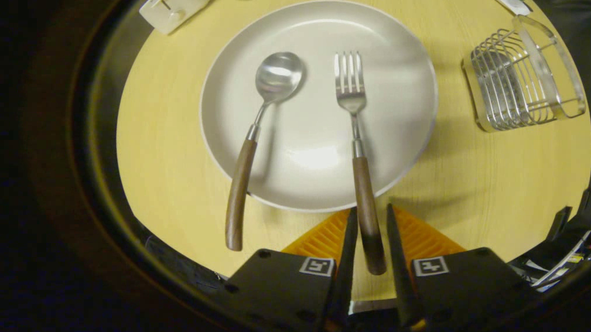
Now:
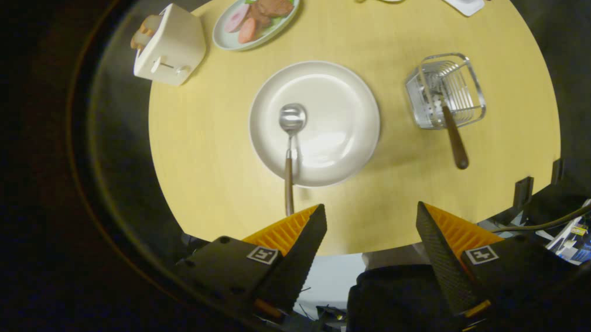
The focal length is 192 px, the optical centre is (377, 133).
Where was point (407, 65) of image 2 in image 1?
[464, 44]
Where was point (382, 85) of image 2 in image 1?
[431, 55]
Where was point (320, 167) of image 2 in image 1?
[306, 169]
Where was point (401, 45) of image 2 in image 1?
[453, 21]
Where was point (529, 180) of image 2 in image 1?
[567, 210]
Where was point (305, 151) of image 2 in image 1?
[287, 135]
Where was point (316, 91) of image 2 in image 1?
[331, 42]
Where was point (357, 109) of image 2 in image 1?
[394, 77]
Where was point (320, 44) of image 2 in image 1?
out of view
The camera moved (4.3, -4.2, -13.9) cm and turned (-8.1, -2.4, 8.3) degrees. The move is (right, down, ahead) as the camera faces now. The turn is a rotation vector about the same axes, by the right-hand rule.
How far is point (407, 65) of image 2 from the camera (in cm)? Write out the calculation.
In image 1: (464, 44)
Lens distortion: too large to triangulate
Estimated depth ≈ 32.0 cm
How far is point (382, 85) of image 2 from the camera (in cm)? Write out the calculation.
In image 1: (431, 55)
Lens distortion: too large to triangulate
Estimated depth ≈ 31.5 cm
